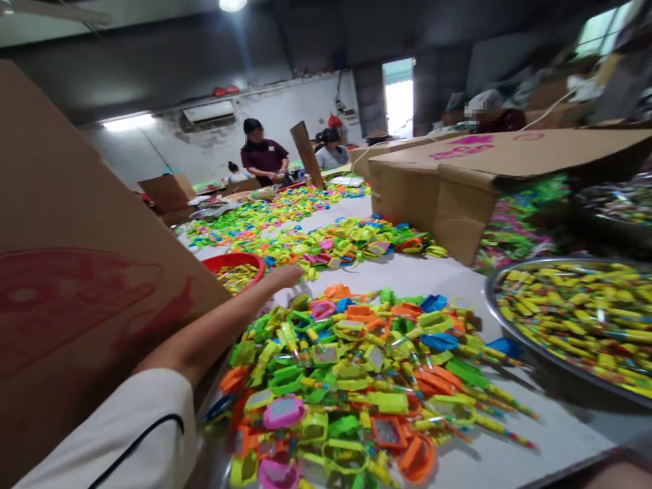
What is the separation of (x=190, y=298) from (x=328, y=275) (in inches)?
16.12

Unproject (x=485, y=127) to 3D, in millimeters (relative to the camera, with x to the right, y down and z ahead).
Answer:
(1251, -1222, 1769)

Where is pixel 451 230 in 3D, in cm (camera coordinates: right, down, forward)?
(34.7, -5.3, 62.0)

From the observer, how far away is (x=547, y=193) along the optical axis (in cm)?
71.9

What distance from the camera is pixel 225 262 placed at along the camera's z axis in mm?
758

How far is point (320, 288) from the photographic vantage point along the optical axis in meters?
0.657

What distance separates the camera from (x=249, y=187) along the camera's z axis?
361.4 cm

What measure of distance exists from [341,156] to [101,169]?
2.453 meters

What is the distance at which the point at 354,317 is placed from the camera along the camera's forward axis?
15.77 inches

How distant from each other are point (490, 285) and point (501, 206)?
1.218ft

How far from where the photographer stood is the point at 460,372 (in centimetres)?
34.6

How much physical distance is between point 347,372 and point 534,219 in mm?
707

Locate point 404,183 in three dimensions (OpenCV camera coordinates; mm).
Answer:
(241, -251, 677)

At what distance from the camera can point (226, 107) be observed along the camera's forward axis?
3637 millimetres

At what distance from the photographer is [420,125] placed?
5.100 meters

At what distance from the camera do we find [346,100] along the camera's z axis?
4089 mm
